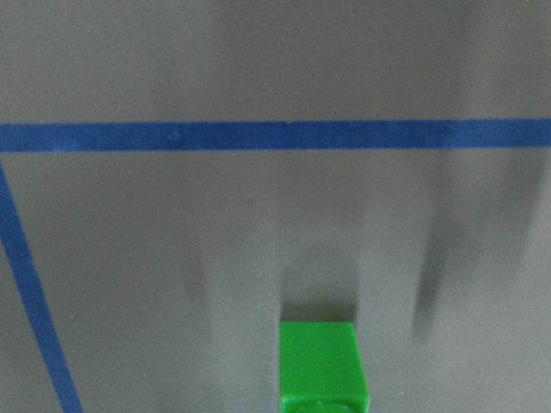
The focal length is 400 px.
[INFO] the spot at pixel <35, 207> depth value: 15 cm
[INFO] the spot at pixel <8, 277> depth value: 16 cm
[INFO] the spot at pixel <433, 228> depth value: 15 cm
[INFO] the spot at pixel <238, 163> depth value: 14 cm
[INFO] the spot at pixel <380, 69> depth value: 13 cm
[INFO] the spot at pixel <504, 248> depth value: 16 cm
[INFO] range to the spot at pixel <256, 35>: 12 cm
